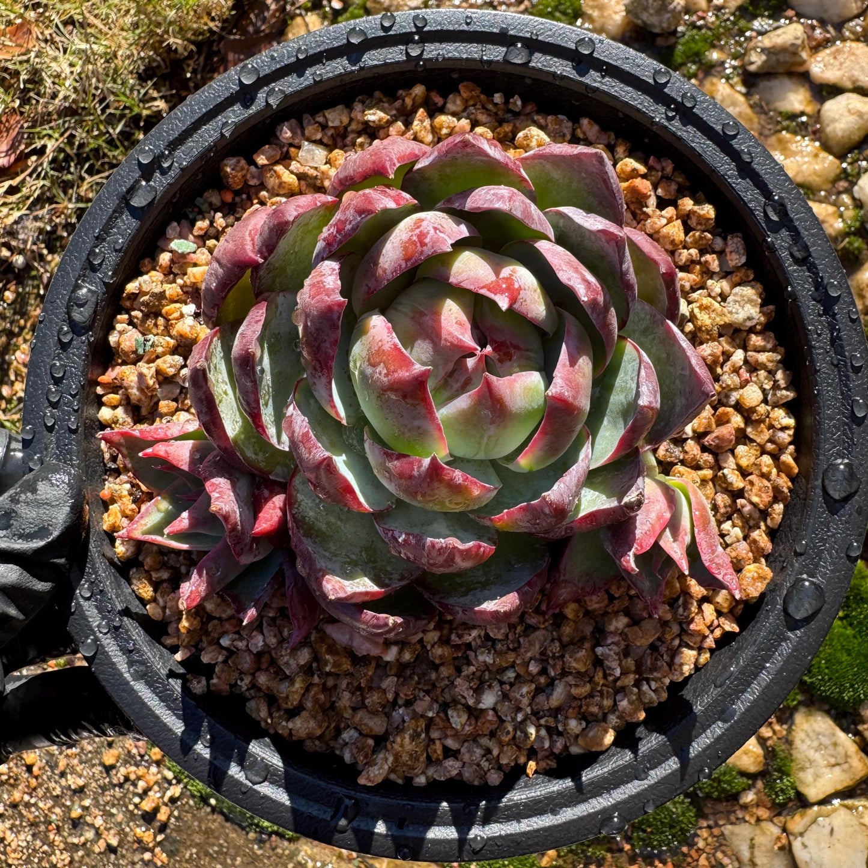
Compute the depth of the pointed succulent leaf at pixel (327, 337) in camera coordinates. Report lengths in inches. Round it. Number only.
10
